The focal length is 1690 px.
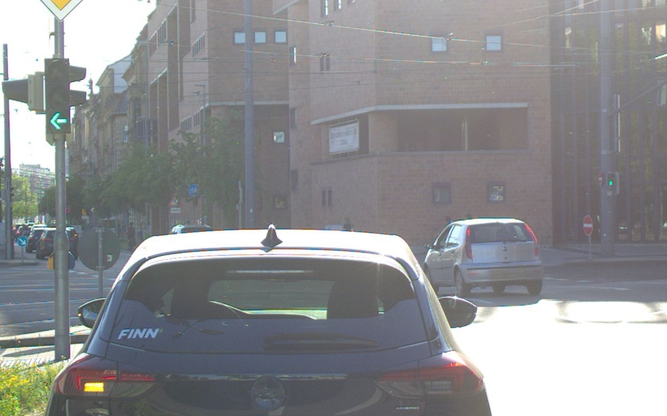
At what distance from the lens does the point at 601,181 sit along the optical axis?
73980mm

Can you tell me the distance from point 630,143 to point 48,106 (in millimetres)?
50338

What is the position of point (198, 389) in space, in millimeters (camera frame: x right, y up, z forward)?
(-462, -614, 5753)

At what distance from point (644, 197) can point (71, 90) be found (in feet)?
189

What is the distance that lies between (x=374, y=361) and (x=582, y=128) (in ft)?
230

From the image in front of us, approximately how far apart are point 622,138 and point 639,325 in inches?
1720

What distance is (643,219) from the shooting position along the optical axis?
73069 mm

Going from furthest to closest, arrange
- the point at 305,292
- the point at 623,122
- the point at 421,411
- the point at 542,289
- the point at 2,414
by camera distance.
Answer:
the point at 623,122 → the point at 542,289 → the point at 2,414 → the point at 305,292 → the point at 421,411

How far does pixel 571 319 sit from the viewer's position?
24.9 metres

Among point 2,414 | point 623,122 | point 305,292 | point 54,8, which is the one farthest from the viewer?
point 623,122

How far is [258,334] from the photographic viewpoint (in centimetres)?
809

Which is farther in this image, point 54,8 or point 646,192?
point 646,192

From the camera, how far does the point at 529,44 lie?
74.4 meters

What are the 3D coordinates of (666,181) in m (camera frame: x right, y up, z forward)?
(14.38, 1.14, 72.71)

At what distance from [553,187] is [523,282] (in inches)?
1718

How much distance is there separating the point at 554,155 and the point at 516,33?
5620 mm

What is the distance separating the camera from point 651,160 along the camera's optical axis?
75531 mm

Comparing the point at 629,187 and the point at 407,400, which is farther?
the point at 629,187

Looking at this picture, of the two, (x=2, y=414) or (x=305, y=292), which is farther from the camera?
(x=2, y=414)

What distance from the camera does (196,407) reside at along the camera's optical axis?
5.80 m

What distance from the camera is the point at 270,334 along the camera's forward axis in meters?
8.14

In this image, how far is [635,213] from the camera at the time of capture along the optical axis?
73.6m

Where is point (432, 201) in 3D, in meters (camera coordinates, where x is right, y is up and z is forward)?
(4.37, 0.29, 74.67)
